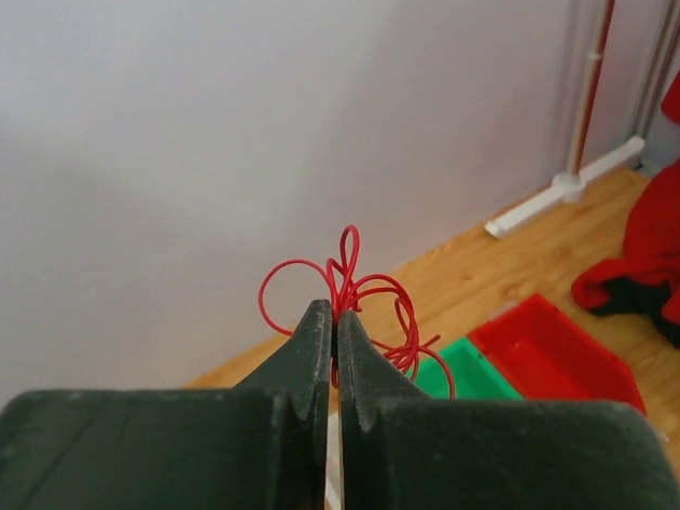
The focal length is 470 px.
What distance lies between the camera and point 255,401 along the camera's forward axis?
0.117ft

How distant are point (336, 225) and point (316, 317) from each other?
548 millimetres

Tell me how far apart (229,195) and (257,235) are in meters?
0.074

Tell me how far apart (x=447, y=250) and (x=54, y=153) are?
591mm

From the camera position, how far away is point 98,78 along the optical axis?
42.6 centimetres

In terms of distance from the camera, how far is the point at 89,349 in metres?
0.593

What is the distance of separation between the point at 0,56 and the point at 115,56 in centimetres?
8.9

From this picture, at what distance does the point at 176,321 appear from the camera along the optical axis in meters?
0.634

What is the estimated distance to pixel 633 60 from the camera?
76.6 centimetres

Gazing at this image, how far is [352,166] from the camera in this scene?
626 mm

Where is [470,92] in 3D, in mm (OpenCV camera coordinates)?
(182, -227, 651)

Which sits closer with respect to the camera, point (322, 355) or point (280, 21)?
point (322, 355)

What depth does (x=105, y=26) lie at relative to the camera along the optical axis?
1.330 ft

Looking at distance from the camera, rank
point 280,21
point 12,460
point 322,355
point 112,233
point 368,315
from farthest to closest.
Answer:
point 368,315
point 112,233
point 280,21
point 322,355
point 12,460

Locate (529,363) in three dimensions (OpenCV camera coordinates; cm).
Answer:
(25.8, 14.8, 63.0)

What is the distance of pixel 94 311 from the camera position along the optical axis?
0.563m

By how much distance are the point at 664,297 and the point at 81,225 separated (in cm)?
70.9

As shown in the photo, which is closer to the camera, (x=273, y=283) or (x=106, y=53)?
(x=106, y=53)

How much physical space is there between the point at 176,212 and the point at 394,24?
335mm

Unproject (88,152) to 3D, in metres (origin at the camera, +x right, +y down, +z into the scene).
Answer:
(-0.250, -0.102, 0.459)

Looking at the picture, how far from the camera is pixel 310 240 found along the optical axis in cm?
66.7

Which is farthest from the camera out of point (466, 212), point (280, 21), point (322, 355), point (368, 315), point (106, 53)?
point (466, 212)

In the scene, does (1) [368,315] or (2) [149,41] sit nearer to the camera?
(2) [149,41]
